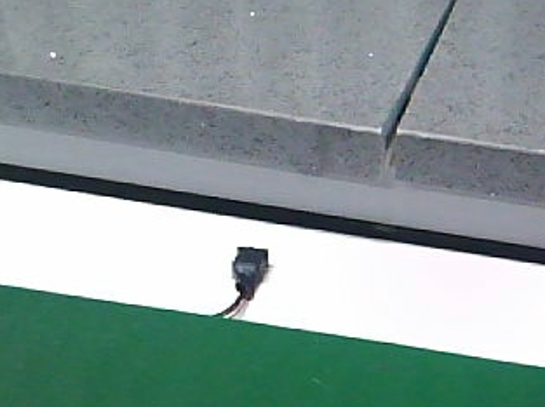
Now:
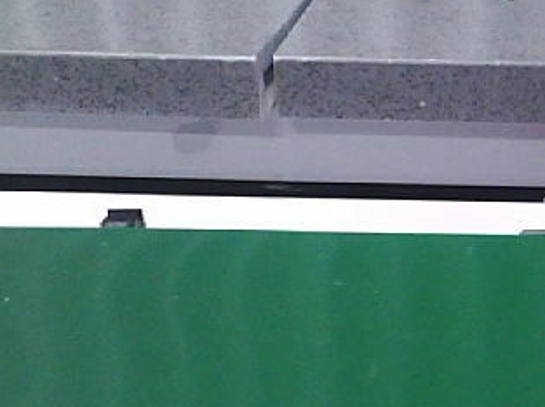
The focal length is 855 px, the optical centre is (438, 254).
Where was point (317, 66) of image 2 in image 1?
[435, 143]
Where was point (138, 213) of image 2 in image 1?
[264, 254]
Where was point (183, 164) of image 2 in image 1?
[304, 199]
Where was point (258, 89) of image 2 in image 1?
[380, 155]
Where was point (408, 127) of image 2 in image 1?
[510, 199]
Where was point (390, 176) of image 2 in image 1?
[488, 235]
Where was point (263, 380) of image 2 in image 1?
out of view
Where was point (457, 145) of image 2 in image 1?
out of view
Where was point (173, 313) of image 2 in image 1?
out of view
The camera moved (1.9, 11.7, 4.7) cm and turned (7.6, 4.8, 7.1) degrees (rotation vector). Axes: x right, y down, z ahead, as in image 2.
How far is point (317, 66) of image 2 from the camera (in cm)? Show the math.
Same point in image 1: (435, 143)
Lens distortion: small
With the camera's turn undone = (435, 143) rotated by (-7.6, -4.8, -7.1) degrees = (357, 262)
Parallax in y = 262 − 66 = 196 px
Pixels from centre = 262 − 254 = 8 px
Depth = (focal length × move down − pixels from centre × move ahead) ÷ parallax = (855 × 11.7 − 8 × 4.7) ÷ 196 = (10003.5 − 37.6) ÷ 196 = 9965.9 ÷ 196 = 50.8 cm
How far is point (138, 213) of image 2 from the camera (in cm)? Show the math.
Same point in image 1: (264, 254)
Lens distortion: small
With the camera's turn undone = (264, 254) rotated by (-7.6, -4.8, -7.1) degrees = (194, 396)
Parallax in y = 396 − 213 = 183 px
Pixels from centre = 396 − 254 = 142 px
Depth = (focal length × move down − pixels from centre × move ahead) ÷ parallax = (855 × 11.7 − 142 × 4.7) ÷ 183 = (10003.5 − 667.4) ÷ 183 = 9336.1 ÷ 183 = 51.0 cm
